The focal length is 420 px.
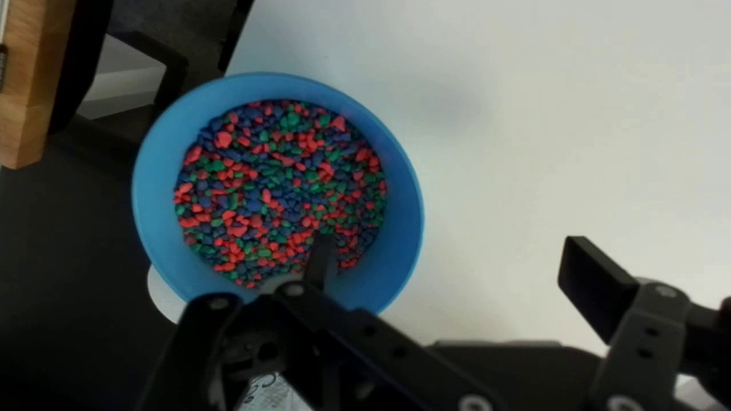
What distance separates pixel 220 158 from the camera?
270 millimetres

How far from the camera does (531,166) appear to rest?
11.11 inches

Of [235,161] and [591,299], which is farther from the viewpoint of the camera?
[235,161]

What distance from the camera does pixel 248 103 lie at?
26.2 cm

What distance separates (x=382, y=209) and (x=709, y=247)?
23.5cm

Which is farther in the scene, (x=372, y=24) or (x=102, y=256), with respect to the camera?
(x=102, y=256)

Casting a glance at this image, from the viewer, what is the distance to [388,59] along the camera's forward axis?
25.9 cm

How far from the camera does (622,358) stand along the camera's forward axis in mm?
81

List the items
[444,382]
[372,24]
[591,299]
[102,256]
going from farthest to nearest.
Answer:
[102,256] > [372,24] > [591,299] > [444,382]

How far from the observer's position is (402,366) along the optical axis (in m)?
0.080

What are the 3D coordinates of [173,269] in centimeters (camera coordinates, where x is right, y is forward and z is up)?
(-12.5, 26.9, -4.0)

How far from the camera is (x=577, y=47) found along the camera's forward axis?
0.826 feet

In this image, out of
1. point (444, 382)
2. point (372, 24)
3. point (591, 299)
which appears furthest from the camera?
point (372, 24)

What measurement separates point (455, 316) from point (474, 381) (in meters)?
0.274

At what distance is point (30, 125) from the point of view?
323 millimetres

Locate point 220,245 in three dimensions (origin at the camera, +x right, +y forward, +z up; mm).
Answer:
(-101, 286, -26)

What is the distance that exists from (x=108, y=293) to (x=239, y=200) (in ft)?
1.538

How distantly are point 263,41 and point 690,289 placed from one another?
1.148ft

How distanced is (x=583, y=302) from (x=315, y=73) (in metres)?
0.200

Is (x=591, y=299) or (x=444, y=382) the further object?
(x=591, y=299)

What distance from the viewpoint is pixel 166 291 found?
35.0 centimetres

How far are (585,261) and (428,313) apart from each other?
20.9cm

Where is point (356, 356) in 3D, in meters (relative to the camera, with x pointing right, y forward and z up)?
(-0.002, 0.084, -0.030)
